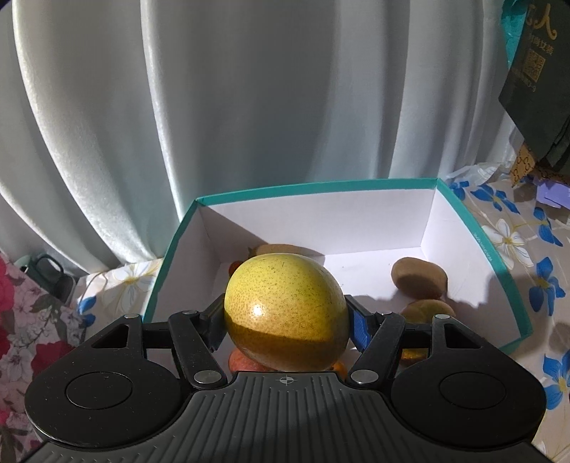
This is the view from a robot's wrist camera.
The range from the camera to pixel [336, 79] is 30.2 cm.
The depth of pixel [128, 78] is 21.7 cm.
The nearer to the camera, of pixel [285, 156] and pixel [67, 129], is pixel [67, 129].
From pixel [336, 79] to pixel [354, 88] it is 2.8 cm.
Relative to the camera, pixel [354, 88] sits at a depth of 31.2 cm.
